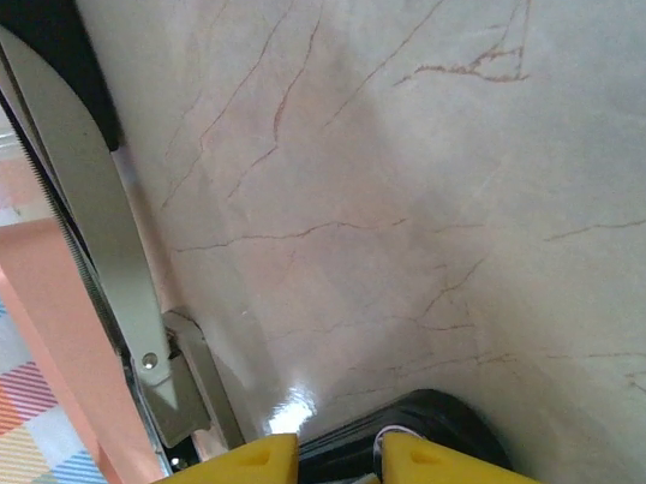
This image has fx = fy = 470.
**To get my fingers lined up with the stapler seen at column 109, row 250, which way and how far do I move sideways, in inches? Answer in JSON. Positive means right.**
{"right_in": -3.3}

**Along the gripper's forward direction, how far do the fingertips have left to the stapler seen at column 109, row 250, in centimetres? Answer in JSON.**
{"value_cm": 9.5}

